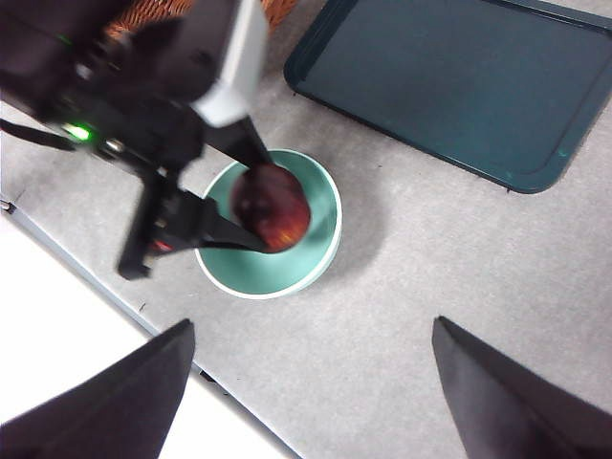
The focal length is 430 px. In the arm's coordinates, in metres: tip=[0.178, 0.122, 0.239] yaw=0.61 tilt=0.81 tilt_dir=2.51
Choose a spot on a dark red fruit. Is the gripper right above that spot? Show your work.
Dark red fruit: pixel (269, 203)
Where the gripper would land: (407, 376)
Error right in the picture ≈ -0.072 m
Error up in the picture ≈ 0.105 m
Picture right, in the arm's axes = (cos(yaw), sin(yaw)) = (cos(0.61), sin(0.61)) = (0.820, 0.573)
Picture up, in the arm's axes = (-sin(yaw), cos(yaw)) = (-0.573, 0.820)
Move = error right × picture right + error up × picture up = -0.072 × (0.820, 0.573) + 0.105 × (-0.573, 0.820) = (-0.119, 0.045) m
New position = tip + move = (0.178, 0.122) + (-0.119, 0.045) = (0.059, 0.167) m
Length of the move = √((-0.119)² + 0.045²) = 0.127 m
Lined up (within 0.02 m)? 0.127 ≥ 0.02, so no
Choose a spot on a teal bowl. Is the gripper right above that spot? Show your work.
Teal bowl: pixel (250, 274)
Where the gripper would land: (407, 376)
Error right in the picture ≈ -0.119 m
Error up in the picture ≈ 0.079 m
Picture right, in the arm's axes = (cos(yaw), sin(yaw)) = (cos(0.61), sin(0.61)) = (0.820, 0.573)
Picture up, in the arm's axes = (-sin(yaw), cos(yaw)) = (-0.573, 0.820)
Move = error right × picture right + error up × picture up = -0.119 × (0.820, 0.573) + 0.079 × (-0.573, 0.820) = (-0.143, -0.003) m
New position = tip + move = (0.178, 0.122) + (-0.143, -0.003) = (0.035, 0.119) m
Length of the move = √((-0.143)² + (-0.003)²) = 0.143 m
Lined up (within 0.02 m)? 0.143 ≥ 0.02, so no
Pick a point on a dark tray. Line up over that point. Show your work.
Dark tray: pixel (495, 86)
Where the gripper would land: (407, 376)
Error right in the picture ≈ 0.092 m
Error up in the picture ≈ 0.229 m
Picture right, in the arm's axes = (cos(yaw), sin(yaw)) = (cos(0.61), sin(0.61)) = (0.820, 0.573)
Picture up, in the arm's axes = (-sin(yaw), cos(yaw)) = (-0.573, 0.820)
Move = error right × picture right + error up × picture up = 0.092 × (0.820, 0.573) + 0.229 × (-0.573, 0.820) = (-0.056, 0.240) m
New position = tip + move = (0.178, 0.122) + (-0.056, 0.240) = (0.122, 0.362) m
Length of the move = √((-0.056)² + 0.240²) = 0.246 m
Lined up to begin with (within 0.02 m)? 0.246 ≥ 0.02, so no
